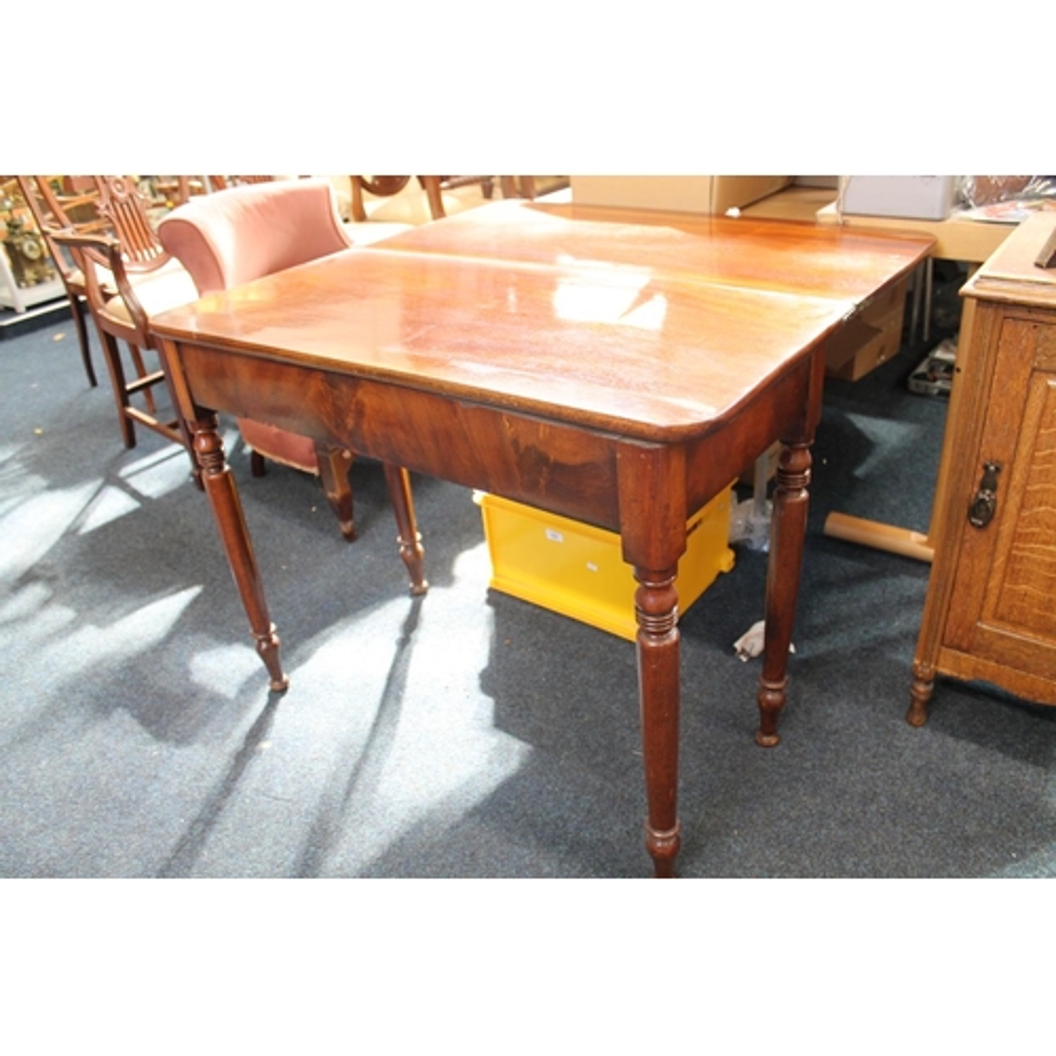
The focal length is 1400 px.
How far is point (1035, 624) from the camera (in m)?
2.38
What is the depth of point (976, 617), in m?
2.44
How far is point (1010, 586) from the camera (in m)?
2.38
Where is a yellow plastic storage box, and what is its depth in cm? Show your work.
Position in the image: (592, 560)
Endpoints: (491, 556), (731, 567)
Span in pixels = √((731 − 491)² + (567 − 556)²) = 240 px
True span ≈ 50.8 cm
Distance from the camera = focal length × true span / span in pixels = 1400 × 50.8 / 240 = 296.3 cm
